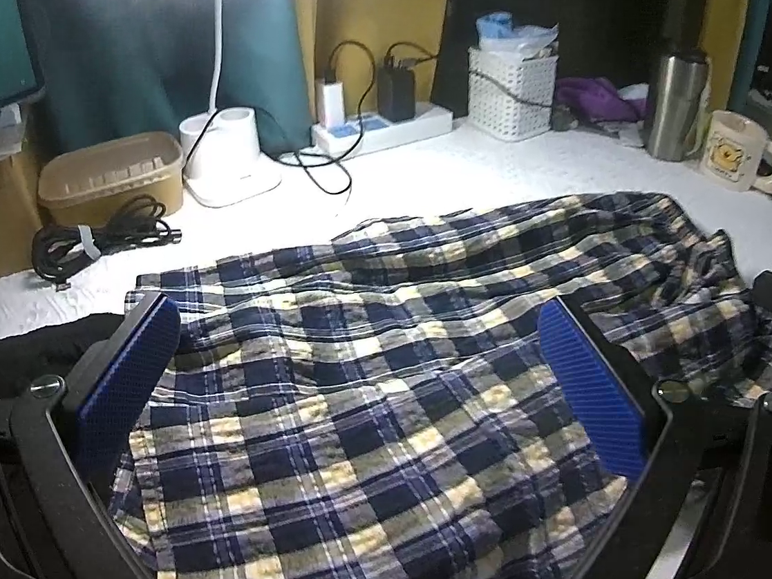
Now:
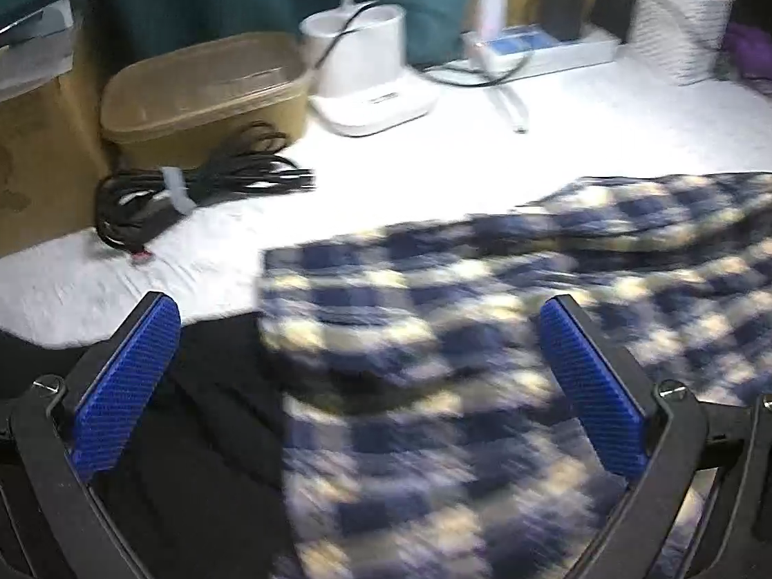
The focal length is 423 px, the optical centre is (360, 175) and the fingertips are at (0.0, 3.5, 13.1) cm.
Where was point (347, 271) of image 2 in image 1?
[189, 286]
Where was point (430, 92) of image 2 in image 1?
[280, 172]
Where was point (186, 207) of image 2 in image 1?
[94, 254]
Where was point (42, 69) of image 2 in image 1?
[1, 149]
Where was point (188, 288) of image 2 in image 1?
[91, 304]
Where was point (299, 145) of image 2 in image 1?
[176, 214]
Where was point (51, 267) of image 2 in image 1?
[0, 294]
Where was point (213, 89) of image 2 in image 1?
[114, 172]
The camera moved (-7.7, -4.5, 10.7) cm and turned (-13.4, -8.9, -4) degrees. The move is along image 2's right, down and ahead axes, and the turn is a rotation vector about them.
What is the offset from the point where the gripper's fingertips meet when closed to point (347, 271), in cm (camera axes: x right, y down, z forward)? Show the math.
In image 1: (189, 286)
Lens distortion: too large to triangulate
Estimated depth ≈ 21.3 cm
Right of the camera = (x − centre x) × depth ÷ focal length = (347 − 360) × 21.3 ÷ 423 = -0.7 cm
Down from the camera = (y − centre y) × depth ÷ focal length = (271 − 175) × 21.3 ÷ 423 = 4.8 cm
From the fingertips = (right, down, depth) − fingertips = (-0.7, 4.8, 21.3) − (0.0, 3.5, 13.1) = (-0.7, 1.3, 8.2) cm
Would the fingertips close on that exact spot? no
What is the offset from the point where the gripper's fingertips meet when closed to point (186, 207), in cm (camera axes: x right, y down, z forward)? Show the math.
In image 1: (94, 254)
Lens distortion: too large to triangulate
Estimated depth ≈ 25.9 cm
Right of the camera ≈ -11.3 cm
Down from the camera ≈ 2.1 cm
From the fingertips = (right, down, depth) − fingertips = (-11.3, 2.1, 25.9) − (0.0, 3.5, 13.1) = (-11.3, -1.4, 12.8) cm
Would the fingertips close on that exact spot? no
